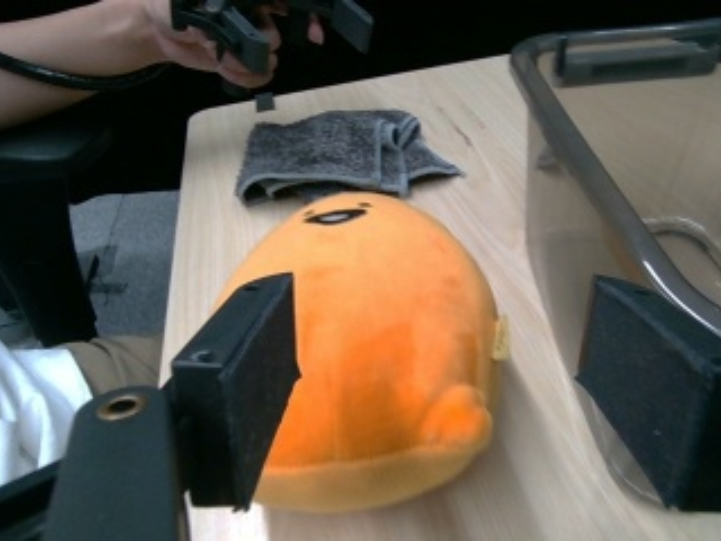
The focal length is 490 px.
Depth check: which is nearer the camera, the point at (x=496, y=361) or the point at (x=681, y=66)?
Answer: the point at (x=496, y=361)
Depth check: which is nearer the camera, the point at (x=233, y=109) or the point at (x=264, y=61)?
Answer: the point at (x=264, y=61)
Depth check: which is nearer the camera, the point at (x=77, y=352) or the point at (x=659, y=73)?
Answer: the point at (x=659, y=73)
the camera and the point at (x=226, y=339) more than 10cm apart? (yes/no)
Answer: no
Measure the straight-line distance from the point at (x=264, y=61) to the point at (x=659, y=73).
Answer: 24.0cm
